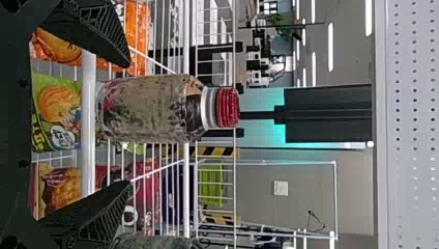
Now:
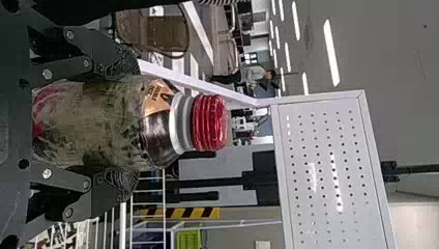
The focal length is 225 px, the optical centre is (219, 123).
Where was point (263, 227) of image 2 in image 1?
[282, 169]
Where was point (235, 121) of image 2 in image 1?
[250, 75]
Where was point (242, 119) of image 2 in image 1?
[257, 73]
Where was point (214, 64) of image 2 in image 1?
[233, 10]
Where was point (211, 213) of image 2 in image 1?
[232, 152]
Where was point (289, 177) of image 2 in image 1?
[388, 58]
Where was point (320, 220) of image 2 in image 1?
[421, 105]
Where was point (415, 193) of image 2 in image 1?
out of view
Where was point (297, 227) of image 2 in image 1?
[392, 113]
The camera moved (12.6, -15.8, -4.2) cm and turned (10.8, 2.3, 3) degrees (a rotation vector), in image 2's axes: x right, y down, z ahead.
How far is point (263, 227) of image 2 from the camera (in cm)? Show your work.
Same point in image 1: (282, 169)
Lens distortion: small
Corrected for the turn = (282, 169) rotated by (-10.8, -2.3, -3) degrees = (279, 211)
Shift in x = 279 - 263 = 16 px
Pixels from centre = 279 - 219 = 60 px
Depth = (focal length * move right - pixels from centre * move ahead) / shift = (225 * 12.6 - 60 * (-4.2)) / 16 = (2835 - (-252)) / 16 = 3087 / 16 = 192.9 cm
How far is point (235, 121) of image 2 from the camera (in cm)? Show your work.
Same point in image 1: (250, 75)
Lens distortion: small
Corrected for the turn = (250, 75) rotated by (-10.8, -2.3, -3) degrees = (239, 117)
Shift in x = 239 - 235 = 4 px, too small to triangulate
Depth by eye ~ 854.7 cm
